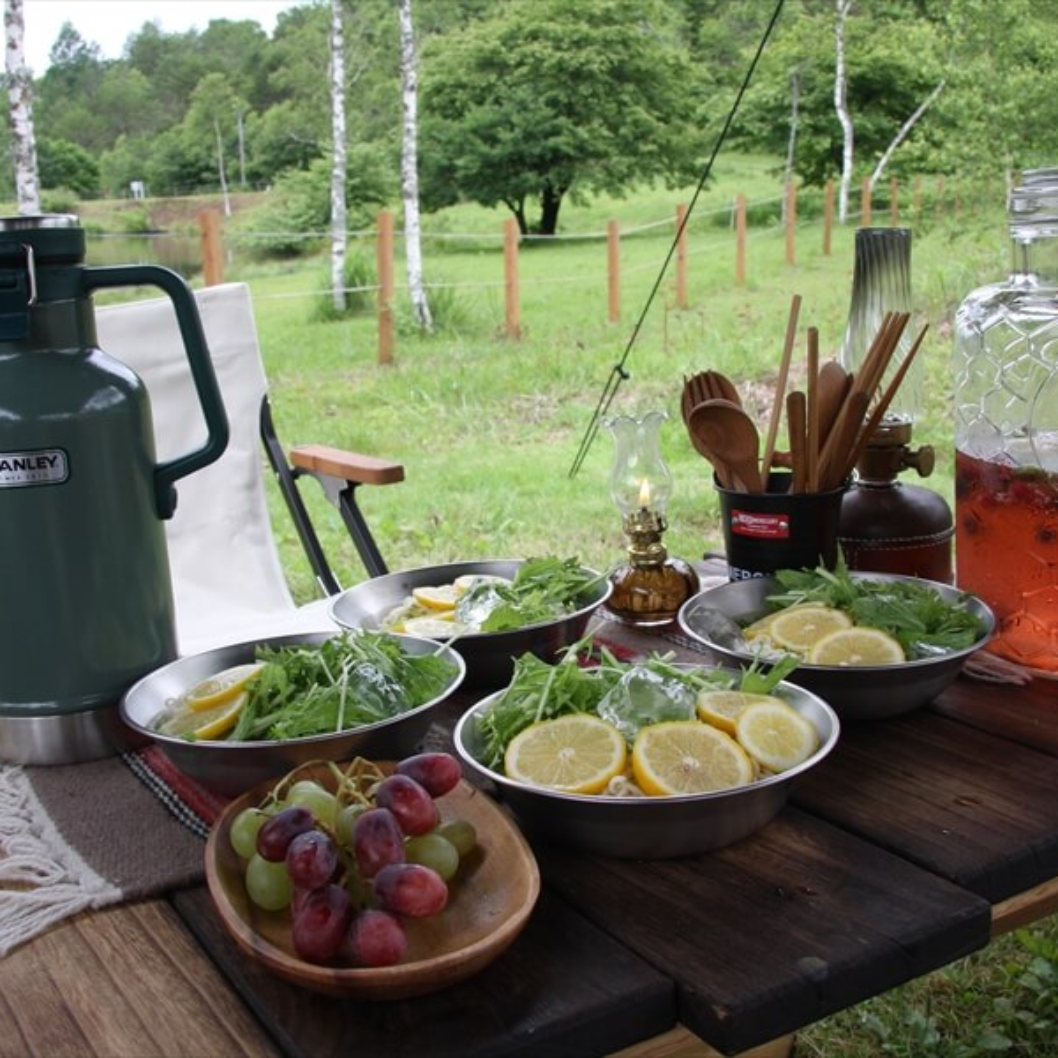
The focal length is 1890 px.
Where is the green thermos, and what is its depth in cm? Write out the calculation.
Pixel: (53, 491)
Opposite edges: (43, 216), (64, 760)
Span in the image = sqrt((64 - 43)^2 + (760 - 216)^2) = 544 px
Physical span ≈ 29.0 cm
Distance from the camera = focal length * physical span / span in the image = 1890 * 29.0 / 544 = 100.8 cm
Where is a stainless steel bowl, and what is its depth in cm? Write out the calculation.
Pixel: (648, 813)
Opposite edges: (478, 785), (831, 750)
Span in the image = sqrt((831 - 478)^2 + (785 - 750)^2) = 355 px
Physical span ≈ 16.5 cm
Distance from the camera = focal length * physical span / span in the image = 1890 * 16.5 / 355 = 87.8 cm
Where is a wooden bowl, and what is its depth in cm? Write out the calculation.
Pixel: (431, 940)
Opposite edges: (223, 919), (540, 891)
Span in the image = sqrt((540 - 223)^2 + (919 - 891)^2) = 318 px
Physical span ≈ 13.8 cm
Distance from the camera = focal length * physical span / span in the image = 1890 * 13.8 / 318 = 82.0 cm
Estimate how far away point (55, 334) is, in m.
1.006
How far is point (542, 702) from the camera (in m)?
0.939
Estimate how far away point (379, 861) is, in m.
0.796
